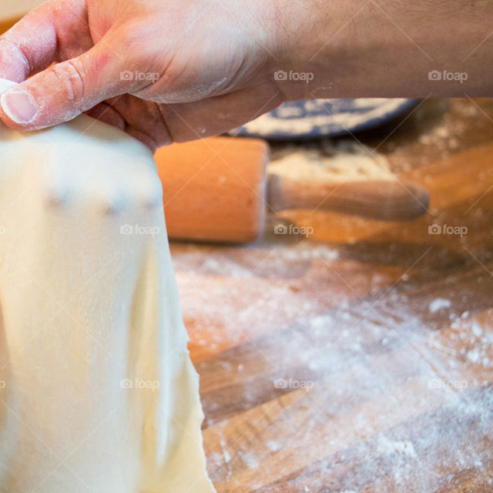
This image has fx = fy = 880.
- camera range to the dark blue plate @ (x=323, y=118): 85.9 cm.
